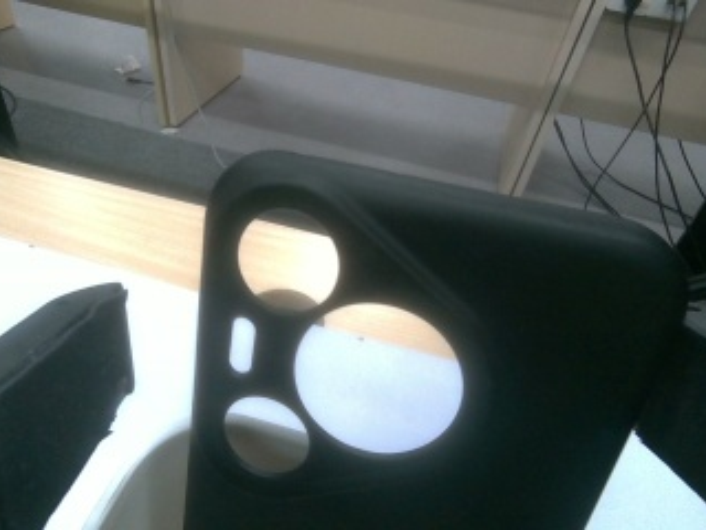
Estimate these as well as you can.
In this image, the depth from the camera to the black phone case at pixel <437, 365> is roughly 10 inches.
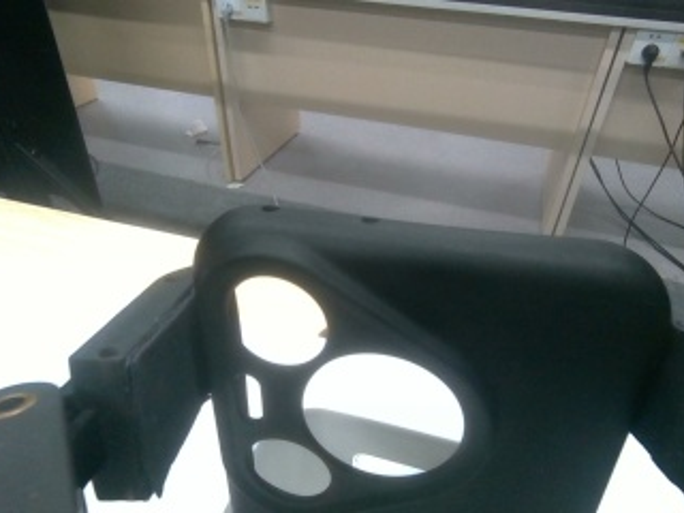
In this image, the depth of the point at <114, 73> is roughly 67 inches.
